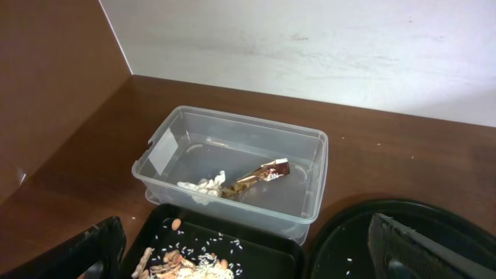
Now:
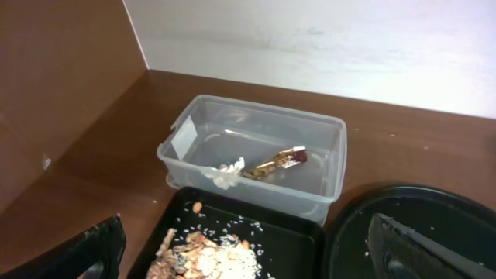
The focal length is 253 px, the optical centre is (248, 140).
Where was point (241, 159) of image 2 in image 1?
[222, 172]
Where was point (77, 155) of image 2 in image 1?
[55, 168]
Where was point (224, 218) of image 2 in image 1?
[203, 235]
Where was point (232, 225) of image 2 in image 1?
[211, 242]
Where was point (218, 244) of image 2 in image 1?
[196, 264]
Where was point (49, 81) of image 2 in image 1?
[22, 93]
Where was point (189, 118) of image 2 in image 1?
[168, 130]
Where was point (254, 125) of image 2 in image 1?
[237, 136]
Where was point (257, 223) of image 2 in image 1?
[237, 240]
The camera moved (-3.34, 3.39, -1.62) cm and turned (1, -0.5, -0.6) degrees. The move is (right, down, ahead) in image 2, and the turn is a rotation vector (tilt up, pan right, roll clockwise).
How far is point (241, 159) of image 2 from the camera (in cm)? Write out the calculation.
Match in image 1: (222, 172)
Lens distortion: small
With the camera's turn undone = (222, 172) rotated by (-1, 0.5, 0.6) degrees = (224, 176)
Shift in x = 224 − 241 = -17 px
Pixels from centre = 224 − 248 = -24 px
Depth = (focal length × move right − pixels from centre × move ahead) ÷ shift = (253 × (-3.34) − (-24) × (-1.62)) ÷ (-17) = (-845.02 − 38.88) ÷ (-17) = -883.9 ÷ (-17) = 52.0 cm
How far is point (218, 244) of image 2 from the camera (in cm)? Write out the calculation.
Match in image 1: (196, 264)
Lens distortion: small
With the camera's turn undone = (196, 264) rotated by (-1, 0.5, 0.6) degrees = (197, 269)
Shift in y = 269 − 244 = 25 px
Pixels from centre = 269 − 140 = 129 px
Depth = (focal length × move down − pixels from centre × move ahead) ÷ shift = (253 × 3.39 − 129 × (-1.62)) ÷ 25 = (857.67 − (-208.98)) ÷ 25 = 1066.65 ÷ 25 = 42.7 cm
